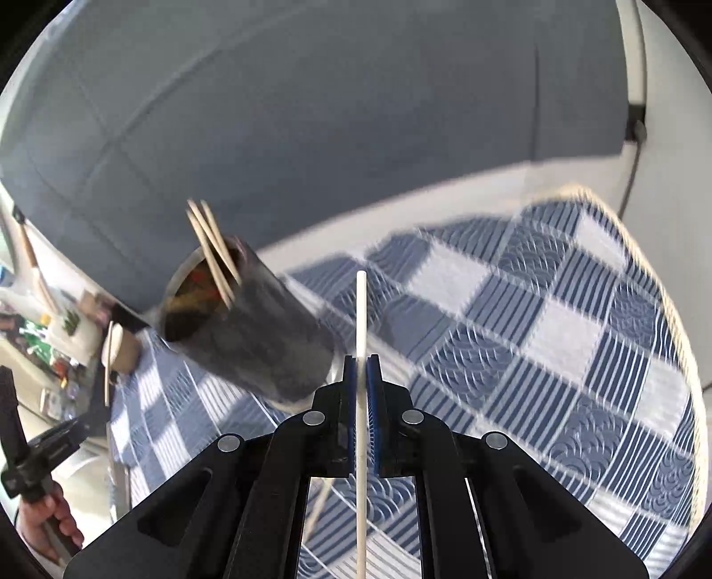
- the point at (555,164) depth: 320 millimeters
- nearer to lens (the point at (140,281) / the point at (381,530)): the point at (381,530)
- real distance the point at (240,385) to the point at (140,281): 448 millimeters
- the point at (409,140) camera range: 307 millimeters
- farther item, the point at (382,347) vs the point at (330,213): the point at (330,213)
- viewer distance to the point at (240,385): 212 millimeters
